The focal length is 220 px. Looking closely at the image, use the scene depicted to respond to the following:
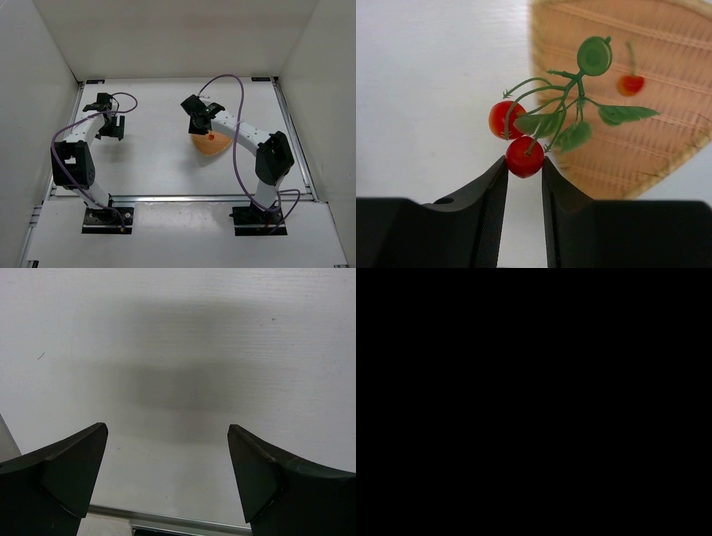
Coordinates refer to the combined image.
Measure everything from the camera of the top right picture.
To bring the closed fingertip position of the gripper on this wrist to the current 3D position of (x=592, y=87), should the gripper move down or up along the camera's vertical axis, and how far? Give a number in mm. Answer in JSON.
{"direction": "up", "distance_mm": 67}

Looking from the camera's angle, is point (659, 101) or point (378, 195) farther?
point (378, 195)

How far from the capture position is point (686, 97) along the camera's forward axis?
0.22m

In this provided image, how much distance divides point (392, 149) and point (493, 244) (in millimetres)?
266

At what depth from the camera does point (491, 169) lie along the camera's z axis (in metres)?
0.12

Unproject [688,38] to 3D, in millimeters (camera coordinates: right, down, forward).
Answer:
(139, -89, 194)

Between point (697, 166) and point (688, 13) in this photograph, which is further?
point (697, 166)

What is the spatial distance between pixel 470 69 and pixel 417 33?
0.228 ft

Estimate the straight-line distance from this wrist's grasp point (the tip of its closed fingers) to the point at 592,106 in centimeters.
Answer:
11.4

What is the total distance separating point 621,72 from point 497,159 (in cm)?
17.7

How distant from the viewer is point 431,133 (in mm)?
281

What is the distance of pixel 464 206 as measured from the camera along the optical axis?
6.7 centimetres

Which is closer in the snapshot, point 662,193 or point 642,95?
point 642,95

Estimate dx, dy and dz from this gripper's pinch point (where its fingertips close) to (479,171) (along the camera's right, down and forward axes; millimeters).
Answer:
(-66, 29, 142)

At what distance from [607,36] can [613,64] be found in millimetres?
26

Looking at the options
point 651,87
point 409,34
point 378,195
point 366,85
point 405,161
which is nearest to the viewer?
point 651,87

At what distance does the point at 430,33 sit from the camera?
0.786 feet

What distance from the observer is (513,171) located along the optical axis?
139mm

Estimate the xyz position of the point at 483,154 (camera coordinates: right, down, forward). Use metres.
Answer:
(-0.066, 0.022, 0.282)

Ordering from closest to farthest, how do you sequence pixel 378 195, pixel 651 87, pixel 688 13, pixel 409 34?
pixel 688 13
pixel 651 87
pixel 409 34
pixel 378 195

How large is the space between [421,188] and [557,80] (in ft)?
0.80

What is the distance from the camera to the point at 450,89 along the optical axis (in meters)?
0.26

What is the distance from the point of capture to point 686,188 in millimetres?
265

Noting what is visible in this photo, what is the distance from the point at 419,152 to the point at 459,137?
0.214 ft

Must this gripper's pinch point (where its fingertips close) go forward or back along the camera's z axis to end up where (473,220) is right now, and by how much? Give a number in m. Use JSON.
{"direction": "back", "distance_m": 0.083}

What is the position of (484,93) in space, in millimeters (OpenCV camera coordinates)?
(-59, -52, 256)

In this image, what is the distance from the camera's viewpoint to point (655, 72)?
0.21m
